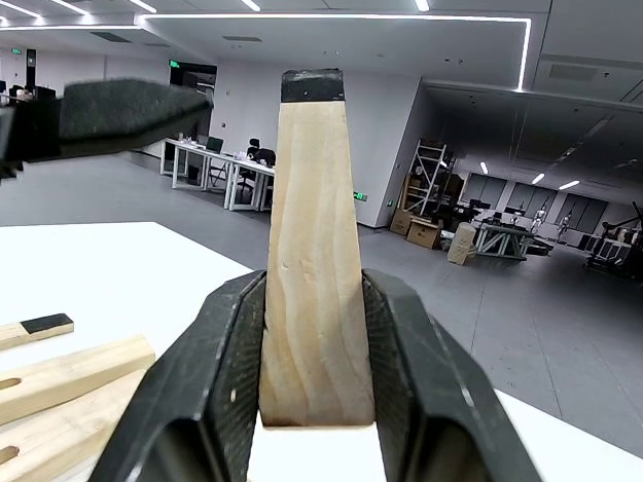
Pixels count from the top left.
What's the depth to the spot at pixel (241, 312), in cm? 7.1cm
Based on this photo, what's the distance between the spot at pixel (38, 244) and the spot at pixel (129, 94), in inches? 20.3in
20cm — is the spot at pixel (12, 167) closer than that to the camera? yes
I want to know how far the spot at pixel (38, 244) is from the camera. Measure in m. 0.475m
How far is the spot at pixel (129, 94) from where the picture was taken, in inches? 4.6in
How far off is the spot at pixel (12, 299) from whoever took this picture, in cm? 33.3cm
